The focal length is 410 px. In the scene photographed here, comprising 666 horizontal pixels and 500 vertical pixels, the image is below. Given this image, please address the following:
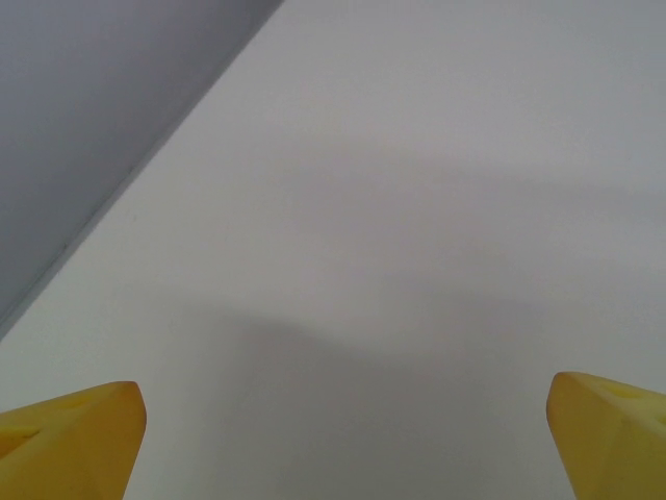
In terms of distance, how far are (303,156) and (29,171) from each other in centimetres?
17.4

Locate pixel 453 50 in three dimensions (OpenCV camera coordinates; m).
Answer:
(0.092, -0.149, 0.302)

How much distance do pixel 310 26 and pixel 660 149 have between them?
272 millimetres

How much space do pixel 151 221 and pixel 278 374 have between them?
4.76 inches

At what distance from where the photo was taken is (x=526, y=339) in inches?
6.59

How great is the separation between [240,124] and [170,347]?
15.9 cm

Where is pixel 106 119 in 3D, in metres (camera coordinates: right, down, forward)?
(-0.162, -0.095, 0.294)

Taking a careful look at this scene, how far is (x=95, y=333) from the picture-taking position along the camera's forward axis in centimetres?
19.1

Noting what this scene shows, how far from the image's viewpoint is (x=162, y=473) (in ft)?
0.497

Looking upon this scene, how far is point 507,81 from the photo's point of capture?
0.272 metres

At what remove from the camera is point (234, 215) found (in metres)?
0.226

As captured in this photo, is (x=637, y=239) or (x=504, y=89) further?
(x=504, y=89)

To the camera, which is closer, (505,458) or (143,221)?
(505,458)

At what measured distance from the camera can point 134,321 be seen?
192mm

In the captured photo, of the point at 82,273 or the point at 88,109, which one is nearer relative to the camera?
the point at 82,273

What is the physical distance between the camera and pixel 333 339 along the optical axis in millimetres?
176

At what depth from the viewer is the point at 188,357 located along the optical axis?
0.178 m

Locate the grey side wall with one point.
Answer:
(94, 94)
